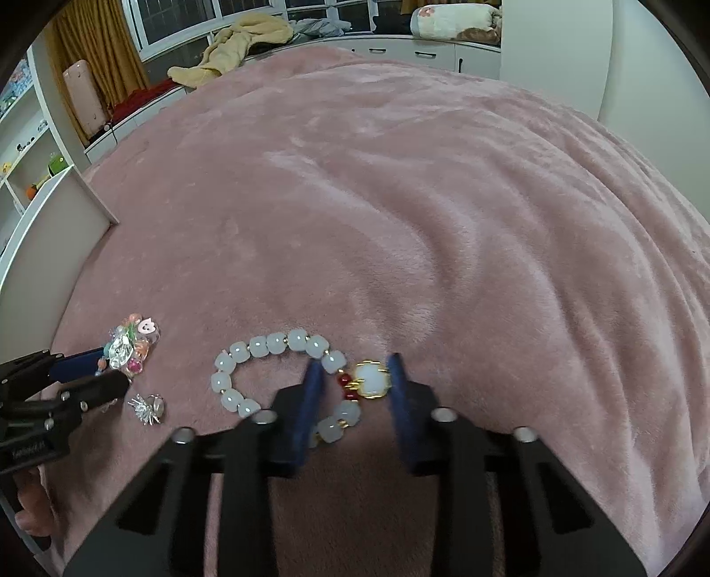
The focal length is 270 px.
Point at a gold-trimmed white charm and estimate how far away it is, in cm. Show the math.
Location: (373, 383)
Edges: (371, 360), (371, 398)
Apparent size = 398 - 360 = 38 px
Physical size ≈ 1.6 cm
Distance from the camera = focal length * physical size / apparent size = 270 * 1.6 / 38 = 11.4 cm
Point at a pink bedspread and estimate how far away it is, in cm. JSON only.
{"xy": [464, 225], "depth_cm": 13.9}
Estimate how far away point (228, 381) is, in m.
0.112
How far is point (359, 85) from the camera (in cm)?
32.6
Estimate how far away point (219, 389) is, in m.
0.110
